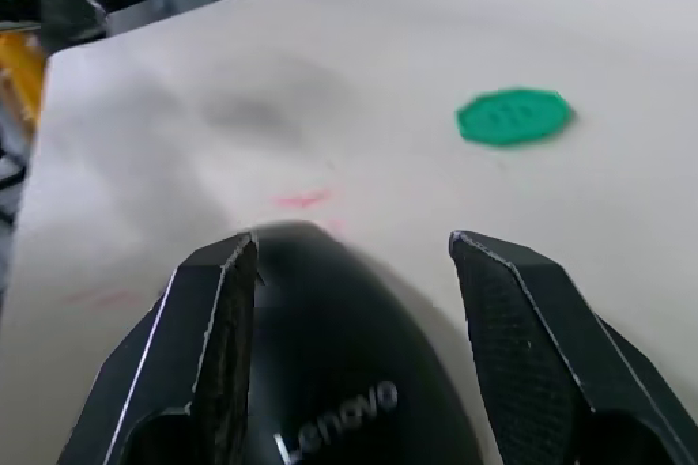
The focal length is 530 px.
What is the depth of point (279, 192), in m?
0.237
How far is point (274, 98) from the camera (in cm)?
33.3
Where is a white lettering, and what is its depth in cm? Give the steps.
Pixel: (339, 419)
Endpoints: (280, 454), (396, 392)
Apparent size = sqrt((396 - 280)^2 + (454 - 392)^2) = 132 px
True size: about 2.9 cm
Distance from the camera = focal length * true size / apparent size = 530 * 2.9 / 132 = 11.6 cm
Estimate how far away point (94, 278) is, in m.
0.223
